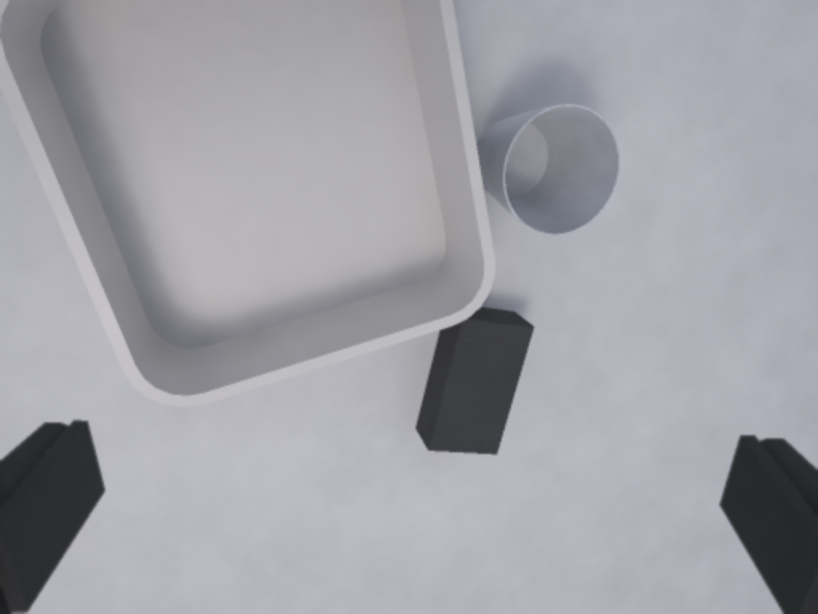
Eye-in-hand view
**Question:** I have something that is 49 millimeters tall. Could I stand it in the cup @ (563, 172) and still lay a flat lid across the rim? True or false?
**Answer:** true

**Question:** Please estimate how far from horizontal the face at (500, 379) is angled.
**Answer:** 0°

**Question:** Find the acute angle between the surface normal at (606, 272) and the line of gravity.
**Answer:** 0°

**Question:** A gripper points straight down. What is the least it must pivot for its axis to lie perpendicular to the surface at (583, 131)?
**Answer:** 82°

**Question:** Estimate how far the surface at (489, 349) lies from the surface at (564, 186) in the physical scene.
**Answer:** 121 millimeters

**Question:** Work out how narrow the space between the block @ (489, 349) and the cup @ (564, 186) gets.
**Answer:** 75 millimeters

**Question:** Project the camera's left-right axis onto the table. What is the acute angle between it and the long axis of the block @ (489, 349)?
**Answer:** 77°

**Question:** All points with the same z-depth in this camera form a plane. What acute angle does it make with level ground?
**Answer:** 25°

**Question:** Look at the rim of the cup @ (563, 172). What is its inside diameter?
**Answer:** 73 millimeters

